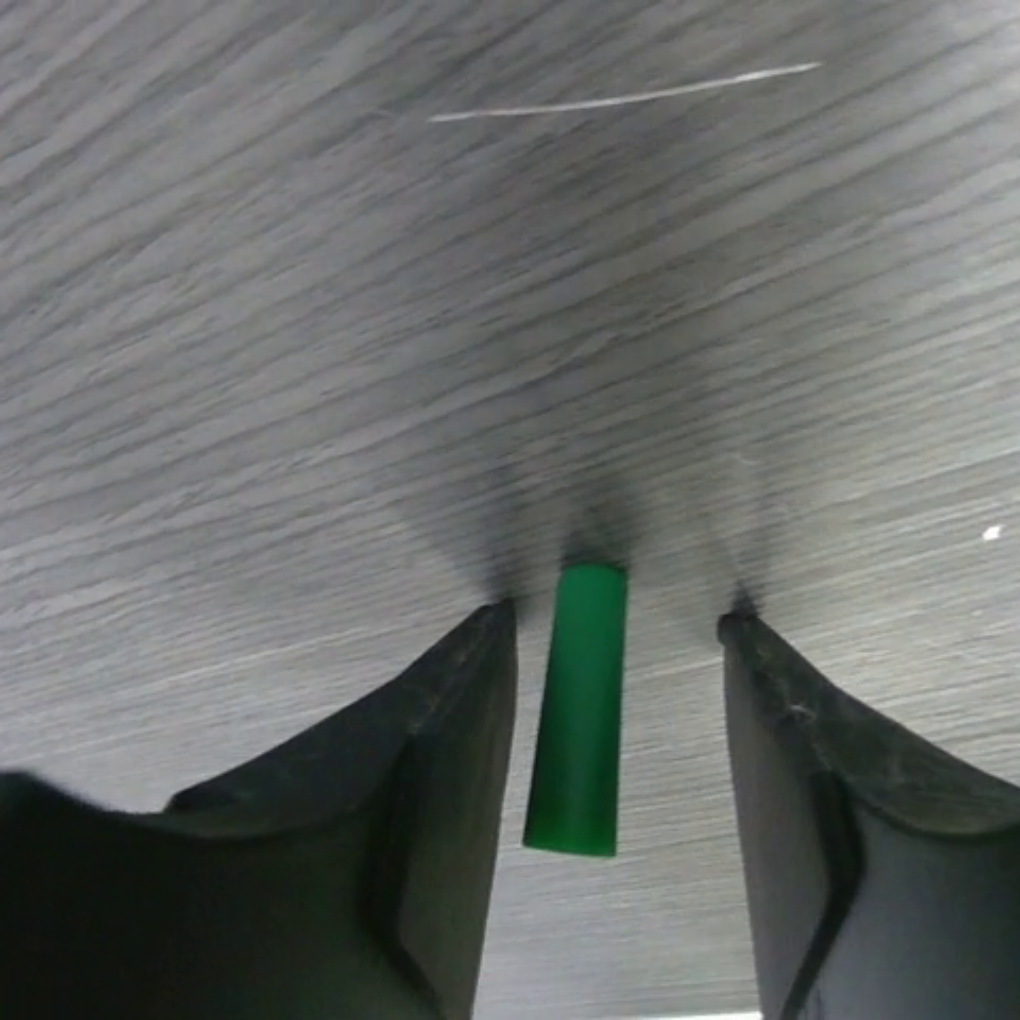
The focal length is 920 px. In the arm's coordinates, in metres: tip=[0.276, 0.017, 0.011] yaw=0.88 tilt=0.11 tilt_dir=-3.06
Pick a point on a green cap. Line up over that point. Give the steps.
Green cap: pixel (579, 712)
Where the gripper would land: (619, 625)
Offset right in the image ≈ -0.004 m
Offset up in the image ≈ 0.007 m (as if seen from straight overhead; perspective puts the point's pixel below the landing spot)
Image right, in the arm's axes = (cos(yaw), sin(yaw)) = (cos(0.88), sin(0.88)) = (0.637, 0.771)
Image up, in the arm's axes = (-sin(yaw), cos(yaw)) = (-0.771, 0.637)
Move = offset right * image right + offset up * image up = -0.004 * (0.637, 0.771) + 0.007 * (-0.771, 0.637) = (-0.008, 0.001) m
New position = tip + move = (0.276, 0.017) + (-0.008, 0.001) = (0.268, 0.018) m
Distance to move = sqrt((-0.008)^2 + 0.001^2) = 0.008 m
Lined up already (within 0.02 m)? 0.008 < 0.02, so yes
